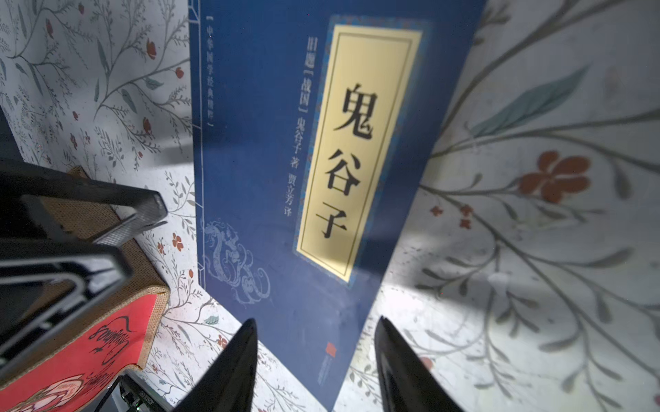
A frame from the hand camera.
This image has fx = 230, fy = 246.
1. How wide is the yellow label at <372, 53> where the fingers would close on it? Tell me briefly.
3.2cm, roughly.
2. How far away does the yellow label at <372, 53> sit from the point where this was shot? Tell me briefly.
8.4cm, roughly.
